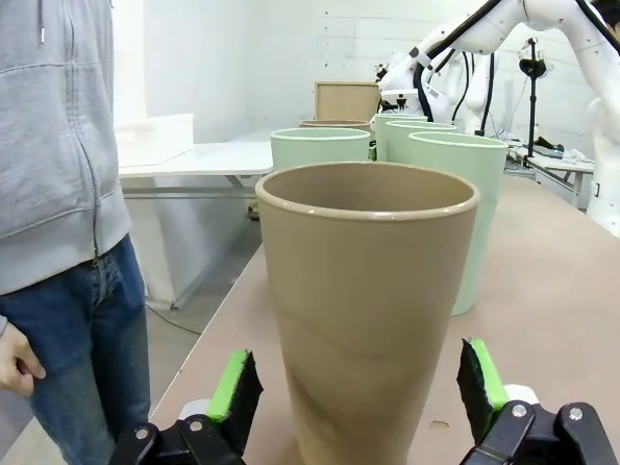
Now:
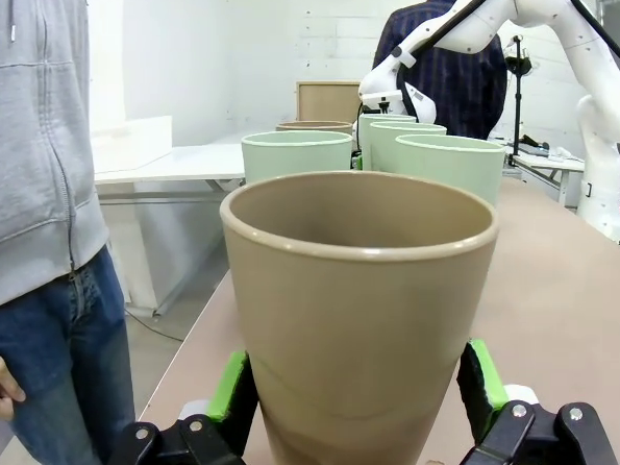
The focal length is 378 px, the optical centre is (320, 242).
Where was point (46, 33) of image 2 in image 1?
[73, 36]
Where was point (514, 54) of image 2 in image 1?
[529, 57]
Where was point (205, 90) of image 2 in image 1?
[225, 88]
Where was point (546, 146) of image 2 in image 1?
[561, 148]
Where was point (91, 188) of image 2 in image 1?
[115, 180]
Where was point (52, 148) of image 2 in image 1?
[79, 142]
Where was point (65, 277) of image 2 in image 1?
[88, 263]
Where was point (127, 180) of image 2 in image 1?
[148, 175]
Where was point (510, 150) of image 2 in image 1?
[524, 151]
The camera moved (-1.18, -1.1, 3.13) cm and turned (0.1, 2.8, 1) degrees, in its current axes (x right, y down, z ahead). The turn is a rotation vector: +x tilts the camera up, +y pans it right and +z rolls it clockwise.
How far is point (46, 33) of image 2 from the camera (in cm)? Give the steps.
Same point in image 1: (73, 36)
Lens distortion: too large to triangulate
Depth ≈ 33.2 cm
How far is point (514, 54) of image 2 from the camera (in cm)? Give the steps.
Same point in image 1: (529, 57)
Lens distortion: too large to triangulate
Depth ≈ 187.3 cm
